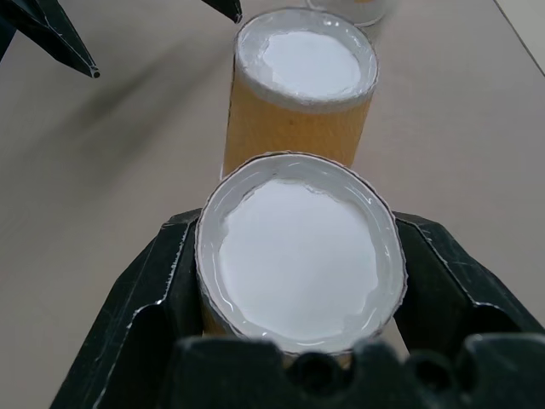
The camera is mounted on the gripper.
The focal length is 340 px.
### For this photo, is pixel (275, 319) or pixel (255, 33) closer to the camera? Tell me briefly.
Pixel (275, 319) is the nearer one.

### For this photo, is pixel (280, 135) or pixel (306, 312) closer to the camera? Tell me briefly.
Pixel (306, 312) is the nearer one.

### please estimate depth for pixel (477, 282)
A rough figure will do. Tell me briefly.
Around 61 mm.

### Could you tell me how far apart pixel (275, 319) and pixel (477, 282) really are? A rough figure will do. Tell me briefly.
Roughly 38 mm in a straight line.

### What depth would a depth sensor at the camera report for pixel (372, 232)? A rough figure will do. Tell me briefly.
Approximately 76 mm.

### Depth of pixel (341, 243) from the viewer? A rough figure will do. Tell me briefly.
Close to 75 mm.

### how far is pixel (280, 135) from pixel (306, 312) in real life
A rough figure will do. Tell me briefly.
It's about 59 mm.

